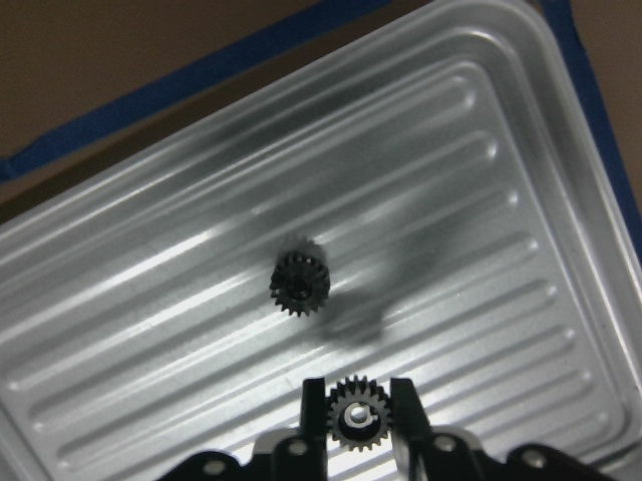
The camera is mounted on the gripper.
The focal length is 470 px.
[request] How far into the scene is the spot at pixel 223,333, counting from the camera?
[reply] Relative to the camera, the spot at pixel 223,333 sits at a depth of 18 cm.
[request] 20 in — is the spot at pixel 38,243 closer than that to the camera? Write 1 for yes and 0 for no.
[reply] 1
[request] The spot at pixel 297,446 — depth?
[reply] In this image, the depth of the spot at pixel 297,446 is roughly 11 cm.
